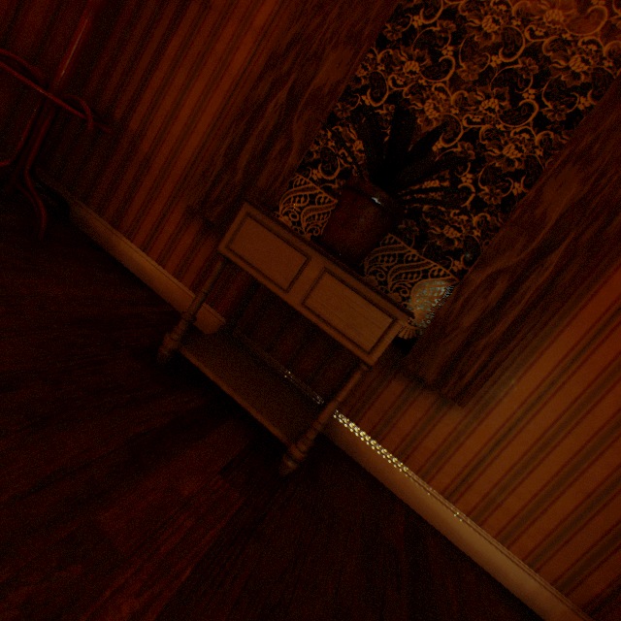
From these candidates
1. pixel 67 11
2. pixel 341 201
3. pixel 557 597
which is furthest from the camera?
pixel 67 11

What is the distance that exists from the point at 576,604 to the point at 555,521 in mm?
414

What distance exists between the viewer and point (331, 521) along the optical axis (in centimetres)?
126

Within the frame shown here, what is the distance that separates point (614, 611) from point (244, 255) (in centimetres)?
242

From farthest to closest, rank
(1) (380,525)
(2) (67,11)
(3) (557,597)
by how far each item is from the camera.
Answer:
1. (2) (67,11)
2. (3) (557,597)
3. (1) (380,525)

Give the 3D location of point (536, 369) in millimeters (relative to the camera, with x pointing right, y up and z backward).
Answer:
(1127, -293, -1551)

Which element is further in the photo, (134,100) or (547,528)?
(134,100)

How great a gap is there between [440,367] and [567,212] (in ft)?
2.95

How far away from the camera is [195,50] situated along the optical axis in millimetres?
1999

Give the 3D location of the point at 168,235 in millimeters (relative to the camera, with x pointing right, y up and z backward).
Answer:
(-957, 506, -2090)

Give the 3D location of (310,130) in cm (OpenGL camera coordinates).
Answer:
(0, 98, -170)

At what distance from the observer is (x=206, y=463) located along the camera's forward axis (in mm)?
1135

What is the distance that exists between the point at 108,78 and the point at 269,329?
212 cm

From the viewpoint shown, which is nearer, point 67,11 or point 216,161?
point 216,161

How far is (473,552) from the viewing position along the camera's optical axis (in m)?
1.64

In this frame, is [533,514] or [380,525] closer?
[380,525]

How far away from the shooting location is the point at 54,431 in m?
0.91

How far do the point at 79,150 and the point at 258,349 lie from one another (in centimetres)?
199

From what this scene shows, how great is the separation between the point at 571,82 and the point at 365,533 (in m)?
2.38

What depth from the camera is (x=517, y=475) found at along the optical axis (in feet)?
5.20

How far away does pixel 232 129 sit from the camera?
5.99ft

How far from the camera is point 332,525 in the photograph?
125cm

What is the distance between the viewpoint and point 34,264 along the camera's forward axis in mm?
1551
